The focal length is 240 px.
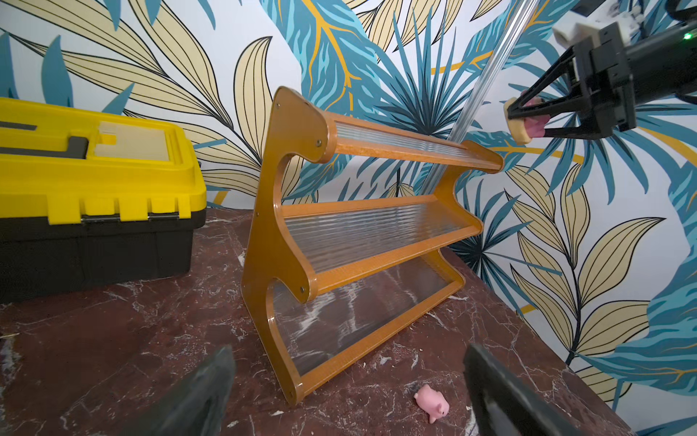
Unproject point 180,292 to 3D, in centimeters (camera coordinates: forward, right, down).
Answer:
(37.2, -25.5, 10.8)

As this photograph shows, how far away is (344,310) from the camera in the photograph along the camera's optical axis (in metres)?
0.453

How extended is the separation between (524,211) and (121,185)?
33.06 inches

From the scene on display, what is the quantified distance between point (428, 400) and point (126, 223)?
17.89 inches

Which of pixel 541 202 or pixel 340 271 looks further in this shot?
pixel 541 202

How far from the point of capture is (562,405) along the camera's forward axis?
46.7cm

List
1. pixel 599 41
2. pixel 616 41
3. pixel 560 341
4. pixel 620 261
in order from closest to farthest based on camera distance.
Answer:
pixel 616 41 → pixel 599 41 → pixel 620 261 → pixel 560 341

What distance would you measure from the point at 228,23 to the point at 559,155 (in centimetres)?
77.5

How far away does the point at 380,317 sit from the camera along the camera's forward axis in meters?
0.472

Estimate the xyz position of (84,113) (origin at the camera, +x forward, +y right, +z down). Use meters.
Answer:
(0.318, -0.345, -0.126)

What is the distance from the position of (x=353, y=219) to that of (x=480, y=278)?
1.891 feet

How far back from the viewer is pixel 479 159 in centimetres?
48.8

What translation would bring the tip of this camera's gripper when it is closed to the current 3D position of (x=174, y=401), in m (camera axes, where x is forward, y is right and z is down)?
(-0.029, -0.047, -0.003)

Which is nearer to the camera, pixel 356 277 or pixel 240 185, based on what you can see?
pixel 356 277

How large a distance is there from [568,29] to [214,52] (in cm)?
51.5

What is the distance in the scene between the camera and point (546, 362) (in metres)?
0.547

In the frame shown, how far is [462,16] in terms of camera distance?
2.016 feet

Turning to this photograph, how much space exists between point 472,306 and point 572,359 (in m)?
0.263

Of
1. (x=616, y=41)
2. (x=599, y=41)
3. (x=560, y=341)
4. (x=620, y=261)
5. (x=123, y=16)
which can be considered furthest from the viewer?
(x=560, y=341)

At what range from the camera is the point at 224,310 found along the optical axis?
37.4cm

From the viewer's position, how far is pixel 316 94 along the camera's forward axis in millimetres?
544

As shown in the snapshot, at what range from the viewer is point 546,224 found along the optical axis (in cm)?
63.2

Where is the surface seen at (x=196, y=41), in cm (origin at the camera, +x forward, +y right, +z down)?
(40.0, -24.9, -27.0)

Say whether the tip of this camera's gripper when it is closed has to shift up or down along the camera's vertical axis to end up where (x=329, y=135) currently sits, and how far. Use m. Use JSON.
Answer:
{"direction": "up", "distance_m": 0.115}

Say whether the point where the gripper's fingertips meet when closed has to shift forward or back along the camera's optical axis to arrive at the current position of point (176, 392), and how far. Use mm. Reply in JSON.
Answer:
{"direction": "back", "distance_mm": 25}

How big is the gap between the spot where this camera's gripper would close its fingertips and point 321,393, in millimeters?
298

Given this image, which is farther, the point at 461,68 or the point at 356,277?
the point at 461,68
